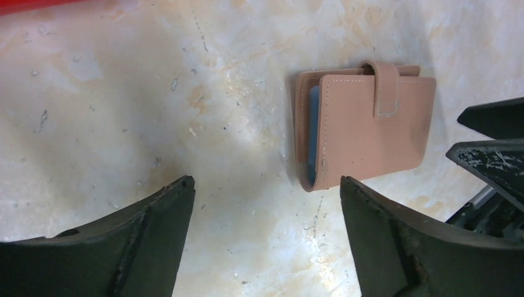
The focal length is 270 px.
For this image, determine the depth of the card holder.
The camera is 16.8 cm from the card holder.
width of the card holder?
My estimate is 7.6 cm.
